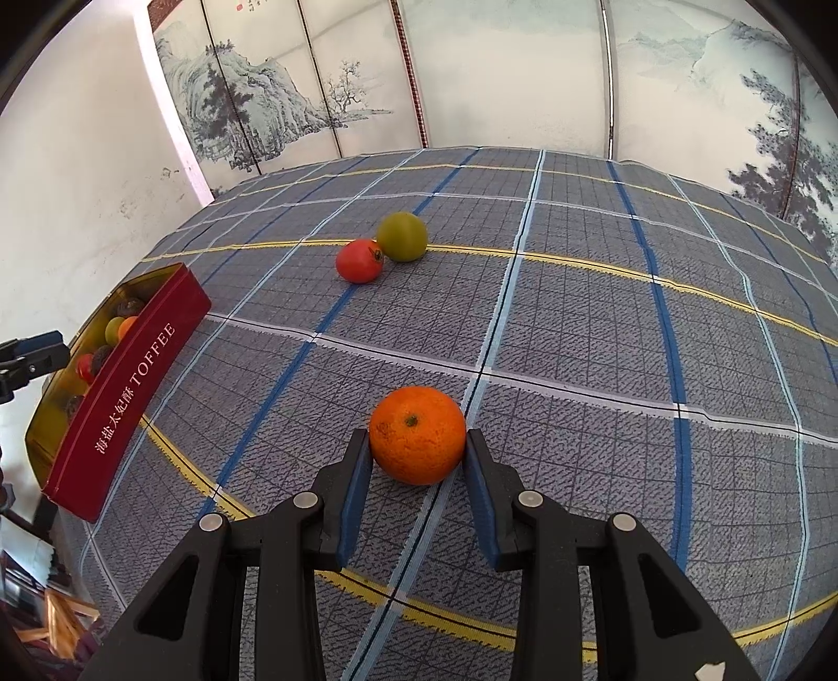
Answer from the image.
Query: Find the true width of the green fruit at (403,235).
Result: roughly 0.036 m
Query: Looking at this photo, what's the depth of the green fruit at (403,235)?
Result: roughly 0.213 m
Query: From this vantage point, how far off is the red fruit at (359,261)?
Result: roughly 0.207 m
